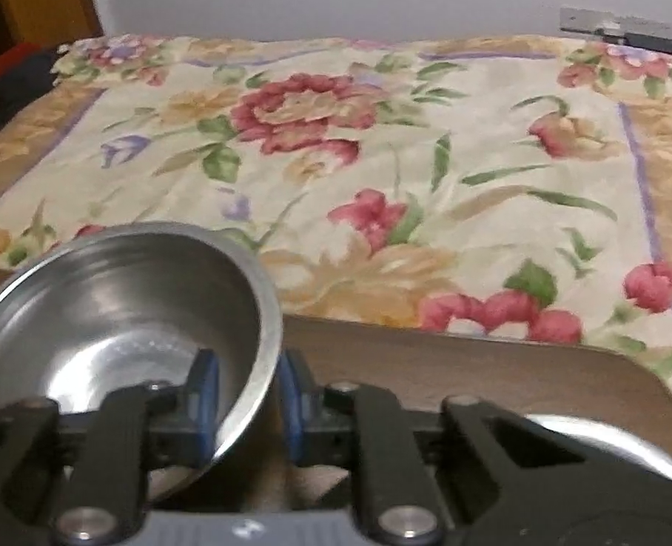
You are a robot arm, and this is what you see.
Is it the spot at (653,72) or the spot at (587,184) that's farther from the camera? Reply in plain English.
Between the spot at (587,184) and the spot at (653,72), the one that lies farther from the camera is the spot at (653,72).
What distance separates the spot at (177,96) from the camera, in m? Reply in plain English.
The spot at (177,96) sits 0.993 m from the camera.
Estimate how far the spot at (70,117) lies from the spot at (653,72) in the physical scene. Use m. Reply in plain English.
A straight line from the spot at (653,72) to the spot at (70,117) would be 1.135 m long.
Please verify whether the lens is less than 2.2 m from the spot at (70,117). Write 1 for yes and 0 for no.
1
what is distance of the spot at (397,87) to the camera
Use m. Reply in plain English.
Relative to the camera, the spot at (397,87) sits at a depth of 0.937 m.
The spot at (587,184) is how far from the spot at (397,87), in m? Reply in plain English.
The distance separating the spot at (397,87) and the spot at (587,184) is roughly 0.400 m.
